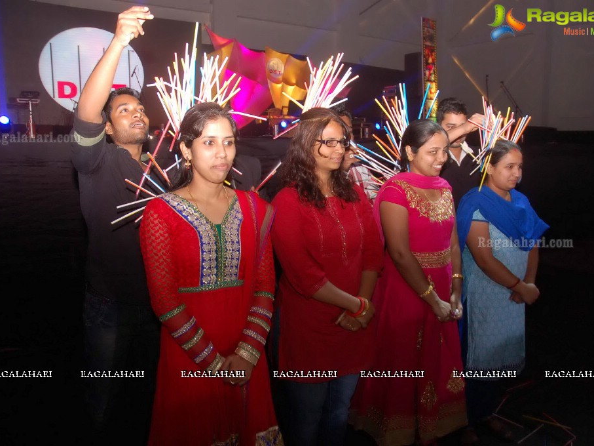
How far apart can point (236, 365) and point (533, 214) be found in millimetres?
1724

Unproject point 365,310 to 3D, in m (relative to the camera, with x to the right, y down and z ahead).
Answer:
(0.27, 0.34, 1.85)

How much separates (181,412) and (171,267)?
0.46m

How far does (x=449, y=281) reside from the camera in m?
2.19

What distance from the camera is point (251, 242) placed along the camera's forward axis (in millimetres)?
1612

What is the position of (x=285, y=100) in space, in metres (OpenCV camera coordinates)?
(-0.16, -1.66, 6.48)

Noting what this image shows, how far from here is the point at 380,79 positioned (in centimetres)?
872

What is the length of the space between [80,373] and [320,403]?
1.88m

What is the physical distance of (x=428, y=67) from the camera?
8.23 meters

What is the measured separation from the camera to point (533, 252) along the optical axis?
240 centimetres

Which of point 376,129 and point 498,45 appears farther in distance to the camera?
point 498,45

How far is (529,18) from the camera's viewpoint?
9852 mm

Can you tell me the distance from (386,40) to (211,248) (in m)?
9.80

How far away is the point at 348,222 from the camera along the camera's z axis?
186cm

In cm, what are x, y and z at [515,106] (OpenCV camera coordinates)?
(473, -252, 1015)

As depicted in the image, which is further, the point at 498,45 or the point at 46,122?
the point at 498,45

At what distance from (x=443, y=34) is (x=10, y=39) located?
940 cm

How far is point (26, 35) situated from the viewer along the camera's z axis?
5.07 metres

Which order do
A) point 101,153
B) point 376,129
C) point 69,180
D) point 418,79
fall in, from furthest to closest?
point 418,79
point 376,129
point 69,180
point 101,153

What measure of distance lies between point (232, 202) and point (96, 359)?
846 millimetres

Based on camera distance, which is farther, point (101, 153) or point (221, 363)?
point (101, 153)

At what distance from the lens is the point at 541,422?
8.03 ft

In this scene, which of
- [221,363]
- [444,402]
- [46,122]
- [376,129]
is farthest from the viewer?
[376,129]
